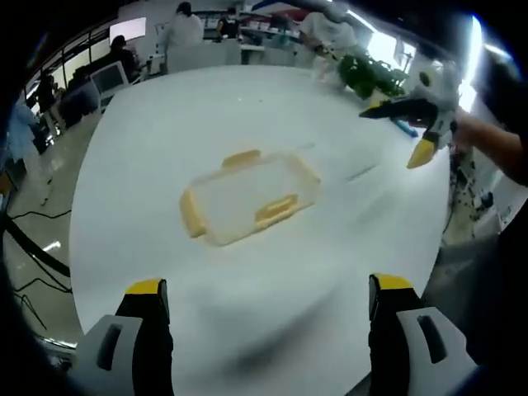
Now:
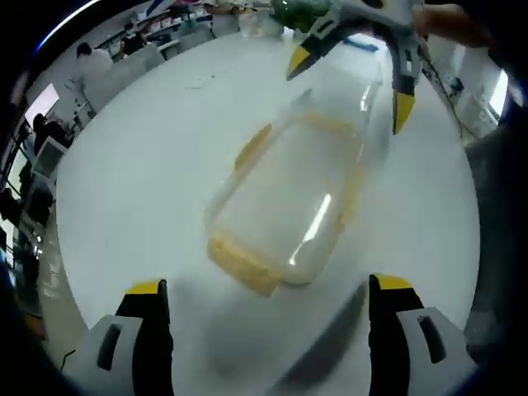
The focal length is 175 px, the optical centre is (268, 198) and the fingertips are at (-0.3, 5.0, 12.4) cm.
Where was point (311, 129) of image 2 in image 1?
[288, 169]
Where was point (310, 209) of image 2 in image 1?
[247, 209]
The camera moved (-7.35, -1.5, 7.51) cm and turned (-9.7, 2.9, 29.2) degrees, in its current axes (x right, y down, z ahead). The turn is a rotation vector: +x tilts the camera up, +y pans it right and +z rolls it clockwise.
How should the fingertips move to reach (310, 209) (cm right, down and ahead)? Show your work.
In image 1: (247, 209)
Lens distortion: small
Without the rotation = (247, 209) rotated by (9.7, -2.9, -29.2) degrees = (239, 192)
Shift in x = 239 − 310 = -71 px
Pixels from centre = 239 − 268 = -29 px
Depth = (focal length × move right − pixels from centre × move ahead) / shift = (175 × (-7.35) − (-29) × 7.51) / (-71) = (-1286.25 − (-217.79)) / (-71) = -1068.46 / (-71) = 15.0 cm
Right of the camera = (x − centre x) × depth / focal length = (310 − 268) × 15.0 / 175 = 3.6 cm
Down from the camera = (y − centre y) × depth / focal length = (209 − 198) × 15.0 / 175 = 0.9 cm
Offset = (right, down, depth) − fingertips = (3.6, 0.9, 15.0) − (-0.3, 5.0, 12.4) = (3.9, -4.1, 2.6) cm
If I closed now, would that point be between the fingertips? no
